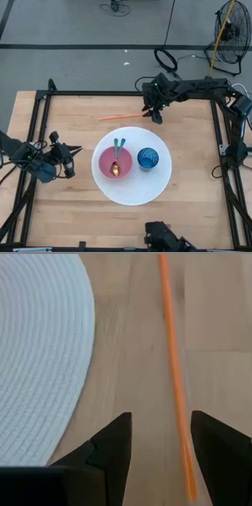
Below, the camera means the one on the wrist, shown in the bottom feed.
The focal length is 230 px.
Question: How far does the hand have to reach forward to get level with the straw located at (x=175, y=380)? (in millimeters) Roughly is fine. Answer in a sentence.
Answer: The forward offset of the straw located at (x=175, y=380) from the gripper's fingertips along the tool axis is 55 mm.

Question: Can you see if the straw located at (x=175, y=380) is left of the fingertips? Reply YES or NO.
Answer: NO

